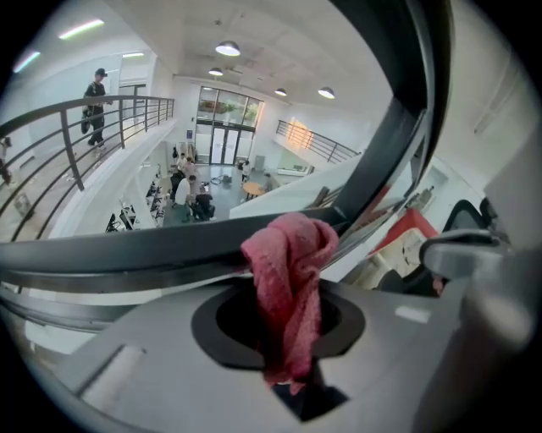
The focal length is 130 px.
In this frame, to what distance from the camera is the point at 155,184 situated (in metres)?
2.530

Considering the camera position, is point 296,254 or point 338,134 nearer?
point 296,254

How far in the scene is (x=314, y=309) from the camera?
81 mm

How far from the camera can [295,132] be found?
602.5cm

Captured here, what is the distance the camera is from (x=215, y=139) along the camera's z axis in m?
6.302

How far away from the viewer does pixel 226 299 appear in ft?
0.235

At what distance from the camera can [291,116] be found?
6167 mm

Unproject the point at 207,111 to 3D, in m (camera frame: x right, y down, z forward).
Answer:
(-3.339, -5.142, 5.119)

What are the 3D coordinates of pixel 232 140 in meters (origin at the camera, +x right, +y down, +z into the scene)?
(-2.378, -4.138, 6.744)

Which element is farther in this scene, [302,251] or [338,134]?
[338,134]

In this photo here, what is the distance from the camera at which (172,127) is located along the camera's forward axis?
3.287m

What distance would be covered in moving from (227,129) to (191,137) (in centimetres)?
199.1

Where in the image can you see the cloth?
[288, 287]

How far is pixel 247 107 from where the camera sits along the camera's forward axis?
5.933 meters

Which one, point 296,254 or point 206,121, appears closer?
point 296,254

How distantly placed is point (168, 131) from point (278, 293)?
5019 millimetres

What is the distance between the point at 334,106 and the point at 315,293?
253.17 inches

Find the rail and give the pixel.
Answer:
(127,249)

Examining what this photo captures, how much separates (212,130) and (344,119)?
21.214 feet
